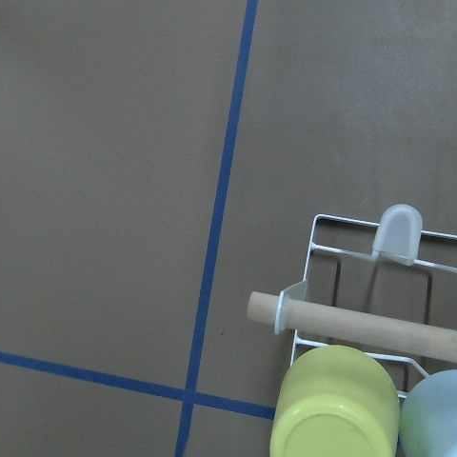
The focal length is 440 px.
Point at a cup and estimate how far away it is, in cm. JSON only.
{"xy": [338, 402], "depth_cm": 20.8}
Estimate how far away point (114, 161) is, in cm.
41.2
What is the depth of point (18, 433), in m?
0.401
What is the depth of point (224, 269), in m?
0.383
